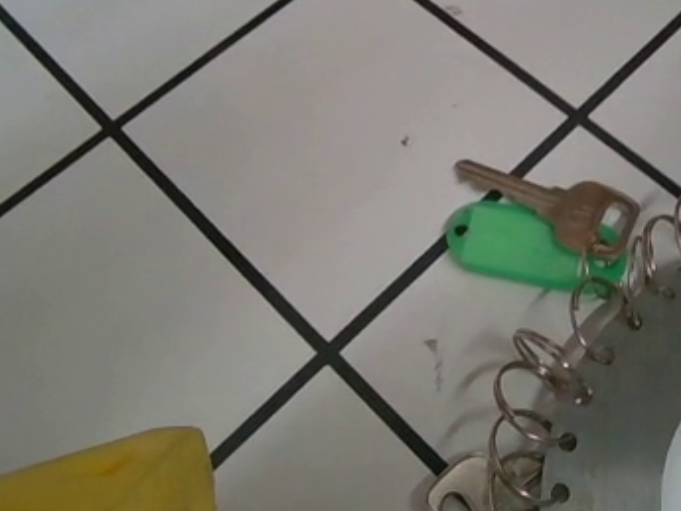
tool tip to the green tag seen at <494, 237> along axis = 115 mm
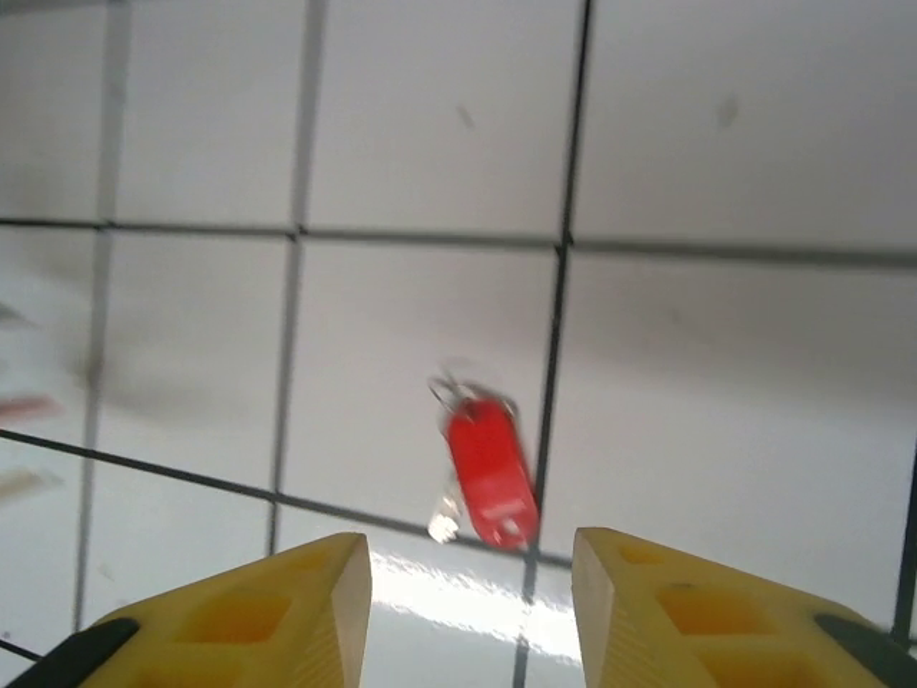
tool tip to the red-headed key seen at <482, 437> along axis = 83 mm
